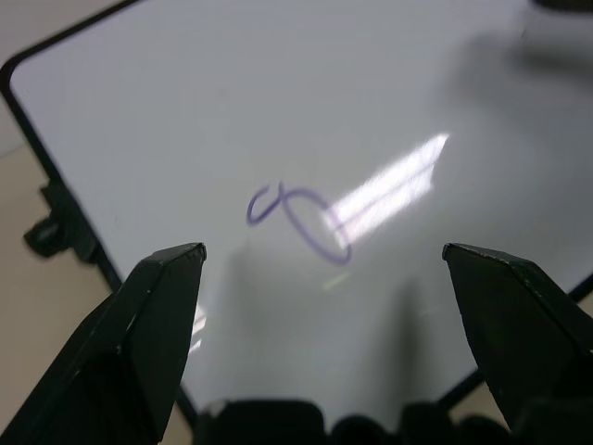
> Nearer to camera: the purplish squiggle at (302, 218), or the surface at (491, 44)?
purplish squiggle at (302, 218)
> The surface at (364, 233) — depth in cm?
13.4
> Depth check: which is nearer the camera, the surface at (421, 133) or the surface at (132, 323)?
surface at (132, 323)
